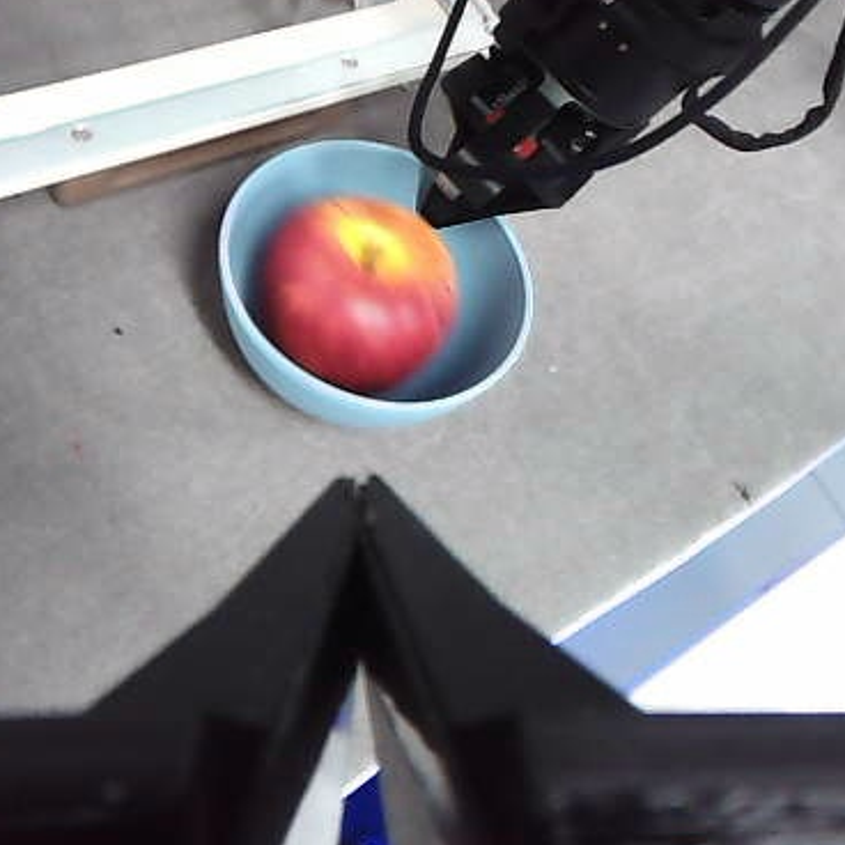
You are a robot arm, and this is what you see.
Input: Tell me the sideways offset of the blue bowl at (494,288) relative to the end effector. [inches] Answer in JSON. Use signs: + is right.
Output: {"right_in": 2.1}
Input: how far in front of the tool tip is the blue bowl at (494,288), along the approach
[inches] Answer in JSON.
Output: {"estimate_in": 10.6}
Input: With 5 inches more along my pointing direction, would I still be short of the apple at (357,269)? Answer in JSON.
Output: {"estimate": true}
